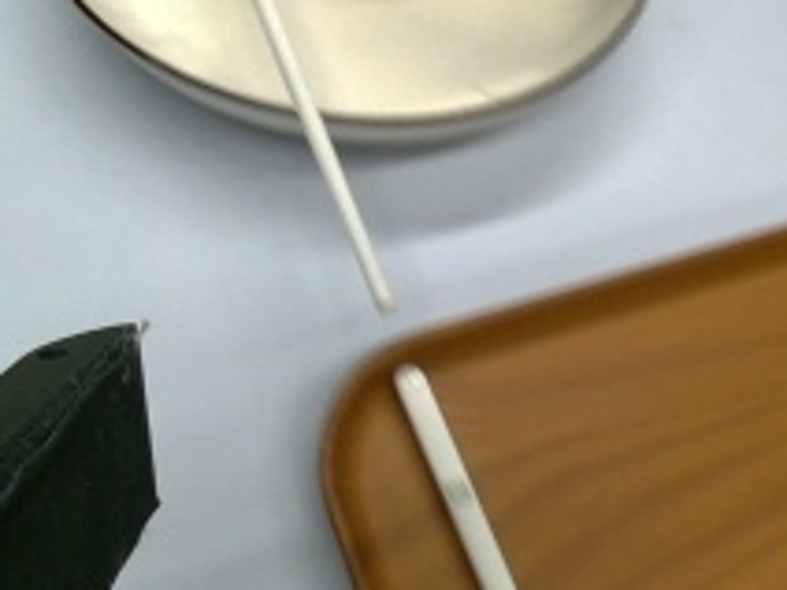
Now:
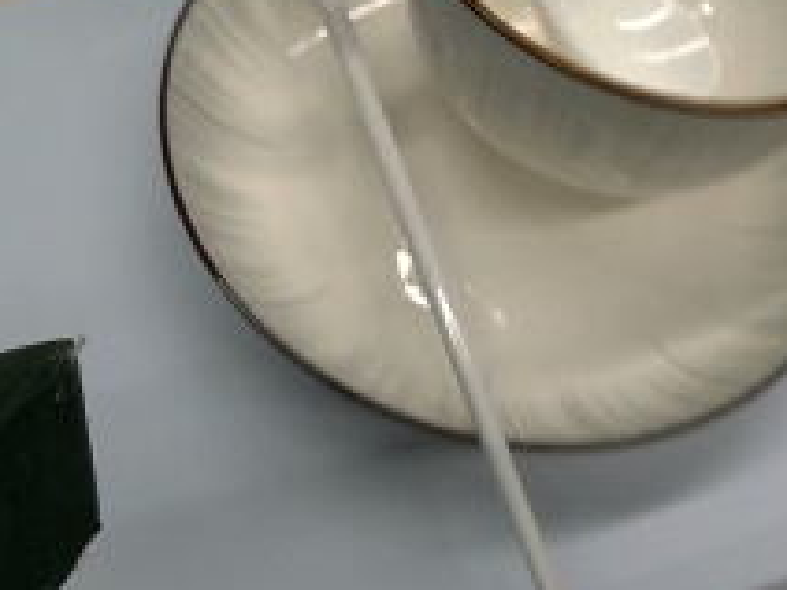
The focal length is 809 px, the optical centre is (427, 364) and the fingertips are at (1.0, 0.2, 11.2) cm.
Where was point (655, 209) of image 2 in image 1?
out of view
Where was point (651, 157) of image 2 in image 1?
out of view
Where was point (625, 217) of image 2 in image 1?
out of view
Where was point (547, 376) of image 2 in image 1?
[379, 105]
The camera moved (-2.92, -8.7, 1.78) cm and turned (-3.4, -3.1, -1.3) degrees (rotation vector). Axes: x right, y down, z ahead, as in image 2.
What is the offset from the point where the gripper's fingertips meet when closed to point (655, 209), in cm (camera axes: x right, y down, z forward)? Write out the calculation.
Match in image 1: out of view, so can't triangulate
Depth by eye ≈ 22.3 cm
Right of the camera = (x - centre x) * depth / focal length = (655 - 427) * 22.3 / 809 = 6.3 cm
Down from the camera = (y - centre y) * depth / focal length = (209 - 364) * 22.3 / 809 = -4.3 cm
Offset = (right, down, depth) - fingertips = (6.3, -4.3, 22.3) - (1.0, 0.2, 11.2) = (5.3, -4.5, 11.1) cm
Is that point where the fingertips would close? no
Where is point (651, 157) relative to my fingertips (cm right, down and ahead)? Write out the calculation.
Match in image 1: out of view, so can't triangulate
Depth by eye ≈ 17.1 cm
Right of the camera = (x - centre x) * depth / focal length = (651 - 427) * 17.1 / 809 = 4.7 cm
Down from the camera = (y - centre y) * depth / focal length = (157 - 364) * 17.1 / 809 = -4.4 cm
Offset = (right, down, depth) - fingertips = (4.7, -4.4, 17.1) - (1.0, 0.2, 11.2) = (3.7, -4.6, 5.9) cm
Is that point where the fingertips would close? no
